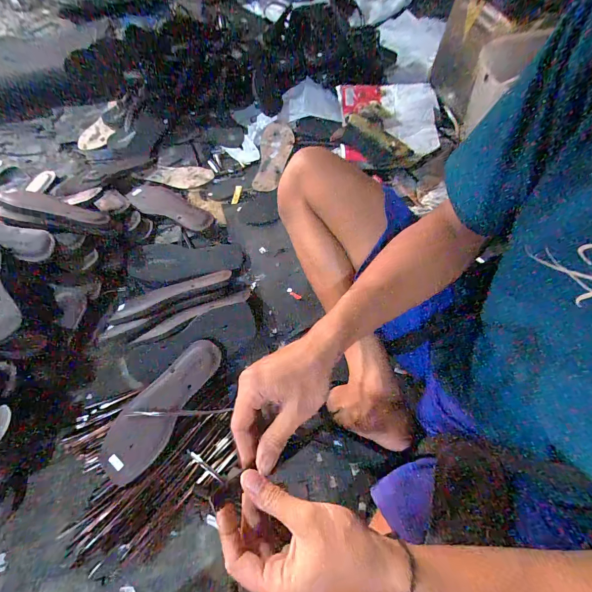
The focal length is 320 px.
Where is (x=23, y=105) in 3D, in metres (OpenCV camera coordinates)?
(-0.755, -0.525, 0.832)

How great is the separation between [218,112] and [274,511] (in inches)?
37.86

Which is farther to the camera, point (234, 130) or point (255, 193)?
point (234, 130)

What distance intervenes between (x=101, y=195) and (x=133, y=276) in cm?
20.9

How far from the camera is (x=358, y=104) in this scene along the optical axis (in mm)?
776

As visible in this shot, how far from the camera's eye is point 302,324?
2.063 feet

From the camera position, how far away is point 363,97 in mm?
784

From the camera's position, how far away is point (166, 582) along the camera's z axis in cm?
44.9

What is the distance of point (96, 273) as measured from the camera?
614 millimetres

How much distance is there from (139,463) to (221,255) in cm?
41.9

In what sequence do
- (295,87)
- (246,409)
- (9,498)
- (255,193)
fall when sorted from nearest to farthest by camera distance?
(246,409)
(9,498)
(255,193)
(295,87)

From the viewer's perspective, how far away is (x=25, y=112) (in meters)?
0.83

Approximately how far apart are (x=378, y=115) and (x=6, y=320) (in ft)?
2.78

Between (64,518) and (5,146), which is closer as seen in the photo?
(64,518)

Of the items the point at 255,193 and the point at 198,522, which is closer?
the point at 198,522

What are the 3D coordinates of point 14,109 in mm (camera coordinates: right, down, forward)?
(-783, -518, 834)

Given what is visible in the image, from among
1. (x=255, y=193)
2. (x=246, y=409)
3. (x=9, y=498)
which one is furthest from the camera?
(x=255, y=193)

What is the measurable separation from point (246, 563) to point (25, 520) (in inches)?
17.89

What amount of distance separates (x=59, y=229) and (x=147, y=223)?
0.561 feet

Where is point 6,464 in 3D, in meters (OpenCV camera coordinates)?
(-0.451, 0.261, 0.465)

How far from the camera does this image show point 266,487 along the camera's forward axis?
269 millimetres

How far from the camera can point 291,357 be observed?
305mm

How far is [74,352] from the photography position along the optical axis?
0.53 meters
